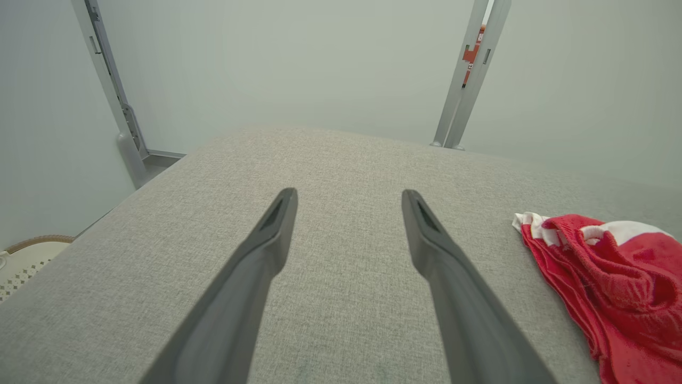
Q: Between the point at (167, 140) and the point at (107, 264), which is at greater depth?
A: The point at (167, 140).
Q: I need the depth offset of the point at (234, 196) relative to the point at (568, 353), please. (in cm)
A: Approximately 11.6 centimeters.
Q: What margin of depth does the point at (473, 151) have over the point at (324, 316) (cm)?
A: Looks like 58.9 centimeters.
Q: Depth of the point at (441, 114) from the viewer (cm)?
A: Looks like 73.6 centimeters.
